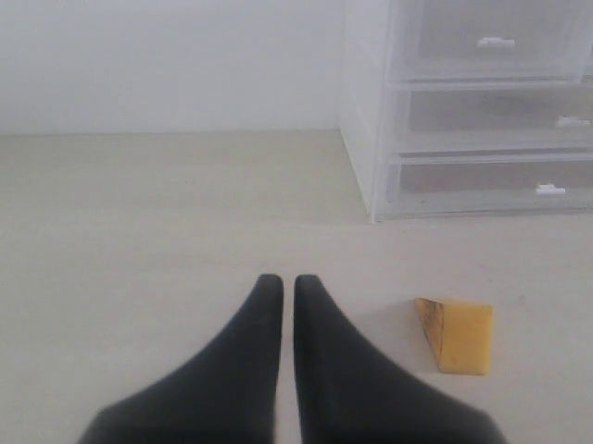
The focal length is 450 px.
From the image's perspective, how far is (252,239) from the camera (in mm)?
459

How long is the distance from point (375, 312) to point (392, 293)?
2.8 centimetres

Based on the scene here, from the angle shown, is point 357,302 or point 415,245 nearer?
point 357,302

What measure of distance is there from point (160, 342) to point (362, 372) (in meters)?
0.312

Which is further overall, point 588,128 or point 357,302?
point 588,128

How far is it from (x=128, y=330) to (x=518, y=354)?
11.65 inches

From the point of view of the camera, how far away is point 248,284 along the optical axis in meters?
0.403

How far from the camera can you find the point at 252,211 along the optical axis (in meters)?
0.500

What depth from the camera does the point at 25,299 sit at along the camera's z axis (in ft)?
1.281

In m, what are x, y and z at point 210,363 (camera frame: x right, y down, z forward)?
(-0.013, 0.026, 0.073)

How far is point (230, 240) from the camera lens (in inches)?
17.96

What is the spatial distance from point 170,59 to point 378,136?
318mm

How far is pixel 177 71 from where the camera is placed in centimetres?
61.1

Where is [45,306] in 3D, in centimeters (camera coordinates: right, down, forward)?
(-20.7, 8.8, 38.3)

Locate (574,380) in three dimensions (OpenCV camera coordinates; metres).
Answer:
(0.194, 0.124, 0.319)

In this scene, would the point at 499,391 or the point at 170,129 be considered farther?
the point at 170,129

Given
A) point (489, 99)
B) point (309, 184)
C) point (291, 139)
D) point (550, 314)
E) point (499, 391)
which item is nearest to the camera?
point (499, 391)

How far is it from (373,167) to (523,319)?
0.615 feet

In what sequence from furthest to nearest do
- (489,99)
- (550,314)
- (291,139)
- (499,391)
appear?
(291,139) > (489,99) > (550,314) > (499,391)

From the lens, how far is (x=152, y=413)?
55 mm

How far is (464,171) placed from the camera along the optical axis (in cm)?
46.5

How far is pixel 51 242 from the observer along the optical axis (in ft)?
1.500

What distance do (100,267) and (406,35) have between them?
0.343 metres
